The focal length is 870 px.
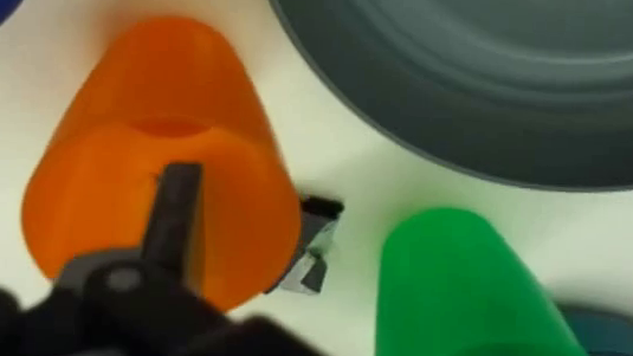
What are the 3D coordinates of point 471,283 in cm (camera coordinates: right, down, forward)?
(5.4, 3.6, 31.3)

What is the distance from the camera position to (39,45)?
0.296m

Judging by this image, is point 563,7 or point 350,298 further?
point 350,298

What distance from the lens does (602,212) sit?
36.9 centimetres

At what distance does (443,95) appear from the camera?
0.303m

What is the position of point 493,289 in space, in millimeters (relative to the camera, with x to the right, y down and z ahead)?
(61, 38, 310)

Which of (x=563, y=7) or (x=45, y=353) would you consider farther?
(x=563, y=7)

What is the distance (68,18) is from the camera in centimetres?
29.0

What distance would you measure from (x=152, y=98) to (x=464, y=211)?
17.3 cm

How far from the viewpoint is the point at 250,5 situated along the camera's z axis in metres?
0.294

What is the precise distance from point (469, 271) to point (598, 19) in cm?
10.0

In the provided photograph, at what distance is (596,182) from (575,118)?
0.024 meters

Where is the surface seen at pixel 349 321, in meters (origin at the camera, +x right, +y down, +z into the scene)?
(0.014, 0.063, 0.396)

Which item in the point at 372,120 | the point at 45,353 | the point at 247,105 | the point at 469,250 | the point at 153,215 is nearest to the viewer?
the point at 45,353

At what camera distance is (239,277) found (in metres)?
0.222

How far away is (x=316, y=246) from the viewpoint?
14.03 inches

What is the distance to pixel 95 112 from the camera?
0.222m

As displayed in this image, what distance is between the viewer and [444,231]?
0.342 m

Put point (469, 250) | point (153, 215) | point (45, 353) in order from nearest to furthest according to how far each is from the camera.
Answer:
point (45, 353), point (153, 215), point (469, 250)

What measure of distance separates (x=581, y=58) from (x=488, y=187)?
0.222ft

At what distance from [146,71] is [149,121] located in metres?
0.036

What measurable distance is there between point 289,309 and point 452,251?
9.0 centimetres

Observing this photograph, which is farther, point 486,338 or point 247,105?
point 486,338
